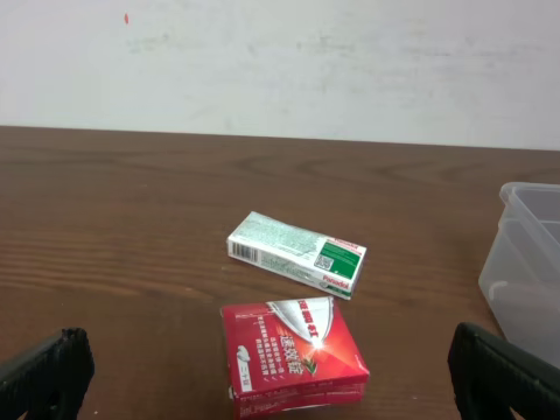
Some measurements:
Carrying the white-and-green box at <301, 254> to the container at <555, 279> means a horizontal move to the right in the frame.
If the robot picked up the container at <555, 279>, it would carry it to the red box at <296, 365> by moving it to the left in the frame.
Vertical direction of the container at <555, 279> from the red box at <296, 365> in the frame: up
Considering only the image's vertical axis, the way the red box at <296, 365> lies from the white-and-green box at <301, 254> is down.
